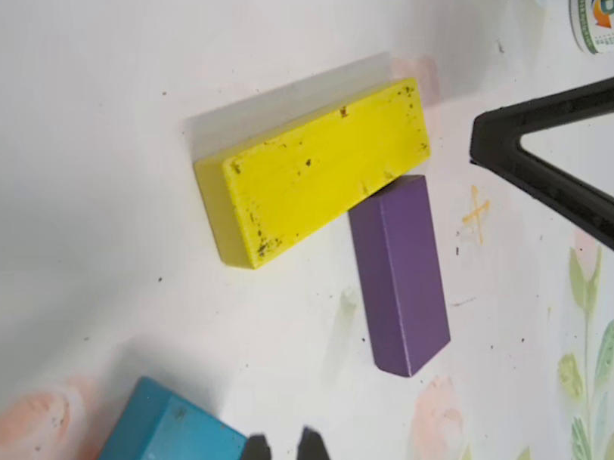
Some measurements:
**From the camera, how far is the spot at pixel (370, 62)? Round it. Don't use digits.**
Seven inches

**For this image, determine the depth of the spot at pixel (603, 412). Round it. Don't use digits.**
Fourteen inches

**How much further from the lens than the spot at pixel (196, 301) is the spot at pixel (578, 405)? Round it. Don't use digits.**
Eight inches

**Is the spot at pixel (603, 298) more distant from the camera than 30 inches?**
No

